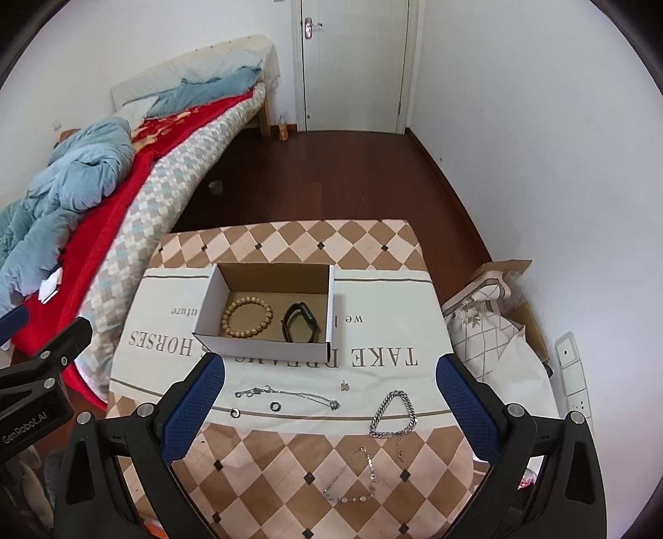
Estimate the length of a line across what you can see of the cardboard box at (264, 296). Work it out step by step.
Physical size ≈ 13.7 cm
Endpoints: (262, 358), (266, 263)
Apparent size = √((266 − 262)² + (358 − 263)²) = 95 px
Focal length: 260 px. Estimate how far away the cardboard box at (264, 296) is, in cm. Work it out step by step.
Distance from the camera = focal length × physical size ÷ apparent size = 260 × 13.7 ÷ 95 = 37.5 cm
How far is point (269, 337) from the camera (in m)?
0.365
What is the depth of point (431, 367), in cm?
33.6
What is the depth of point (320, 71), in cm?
148.4
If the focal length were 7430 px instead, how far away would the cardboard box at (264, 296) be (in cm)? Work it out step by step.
Distance from the camera = focal length × physical size ÷ apparent size = 7430 × 13.7 ÷ 95 = 1071.5 cm
